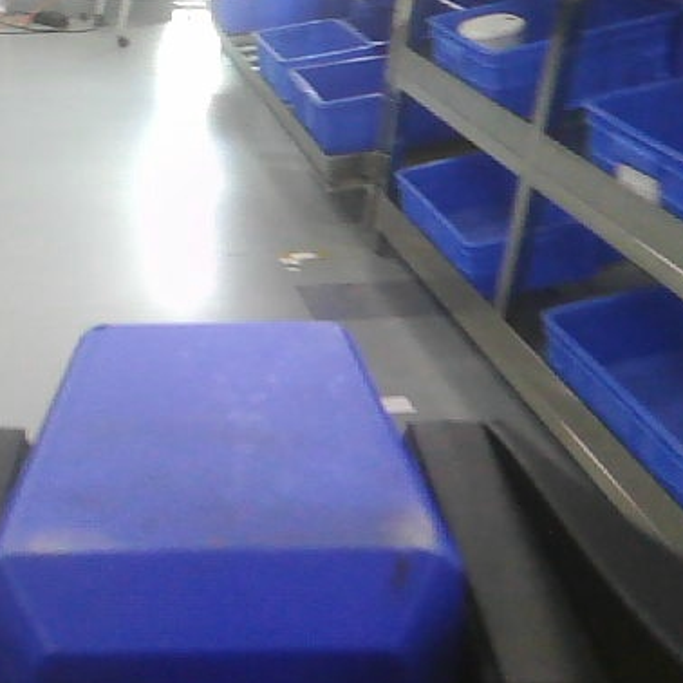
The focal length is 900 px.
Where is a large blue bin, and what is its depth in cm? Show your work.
Location: (223, 533)
Edge pixels: (4, 514), (438, 514)
Apparent span = 438 - 4 = 434 px
Actual span ≈ 4.2 cm
Depth = focal length · actual span / apparent span = 900 · 4.2 / 434 = 8.7 cm
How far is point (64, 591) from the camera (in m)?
0.077
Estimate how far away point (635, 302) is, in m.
1.623
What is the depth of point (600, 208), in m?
1.437
